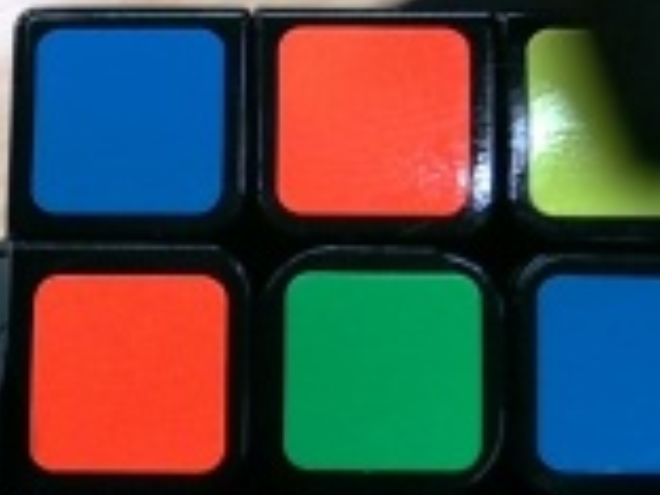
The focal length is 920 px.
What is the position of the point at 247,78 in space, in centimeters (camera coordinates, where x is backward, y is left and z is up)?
(-7.0, 0.6, 1.3)

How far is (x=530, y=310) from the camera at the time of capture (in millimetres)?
67

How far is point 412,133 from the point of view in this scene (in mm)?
69

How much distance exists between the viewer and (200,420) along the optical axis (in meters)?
0.07

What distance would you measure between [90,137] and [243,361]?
21 mm

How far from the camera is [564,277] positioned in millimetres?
67

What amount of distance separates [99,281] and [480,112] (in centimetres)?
3.1

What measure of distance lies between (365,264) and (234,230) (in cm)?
1.0

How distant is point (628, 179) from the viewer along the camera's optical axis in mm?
70

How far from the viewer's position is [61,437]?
6.8cm

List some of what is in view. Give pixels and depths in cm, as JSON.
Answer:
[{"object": "cube", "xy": [374, 387], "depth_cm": 6.6}]

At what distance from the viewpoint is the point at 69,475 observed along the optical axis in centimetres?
6.8

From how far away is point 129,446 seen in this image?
67 mm

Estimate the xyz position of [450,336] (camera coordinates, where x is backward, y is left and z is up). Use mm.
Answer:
(-67, -8, -6)

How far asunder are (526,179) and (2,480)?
0.05m
